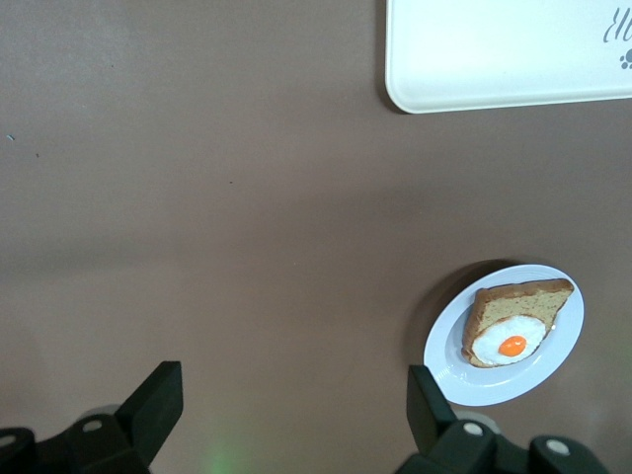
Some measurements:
(1) How big is the sideways gap from the hand to the fried egg, and which way? Use centimetres. A rough figure will do.
Solution: 25 cm to the right
(2) How big is the sideways gap from the hand to the plate at column 468, row 385, and which way? Use centimetres. A rough figure will do.
Solution: 21 cm to the right
(3) Gripper-frame vertical error to the plate at column 468, row 385? Use centimetres. A rough figure will do.
Solution: 16 cm down
(4) Along the approach direction, how far is the plate at column 468, row 385 past the fingertips? Use centimetres. A rough figure will do.
Solution: 34 cm
(5) Determine if the end effector, advanced 40 cm along its pointing direction, would still be short of the fried egg.
Solution: no
